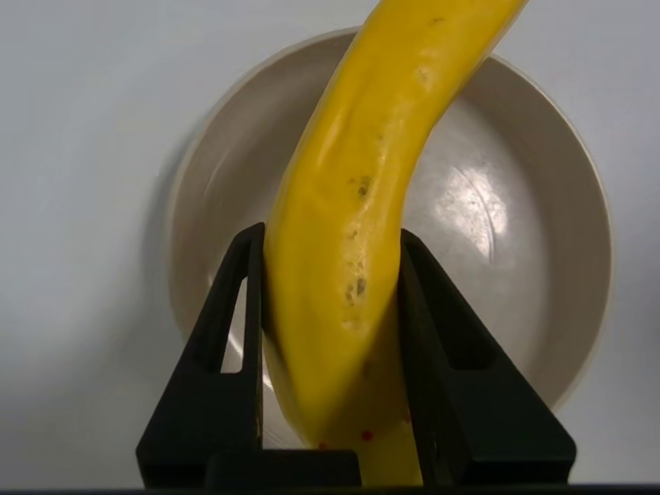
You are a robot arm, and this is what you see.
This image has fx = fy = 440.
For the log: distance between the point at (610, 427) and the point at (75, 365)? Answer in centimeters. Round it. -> 29 centimeters
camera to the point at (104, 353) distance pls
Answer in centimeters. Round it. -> 22 centimeters
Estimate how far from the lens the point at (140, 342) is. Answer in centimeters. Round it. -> 23 centimeters
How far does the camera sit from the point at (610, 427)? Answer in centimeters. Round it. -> 25 centimeters
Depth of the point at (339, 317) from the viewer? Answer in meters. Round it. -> 0.10 meters
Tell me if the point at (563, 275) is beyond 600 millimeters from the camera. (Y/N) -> N
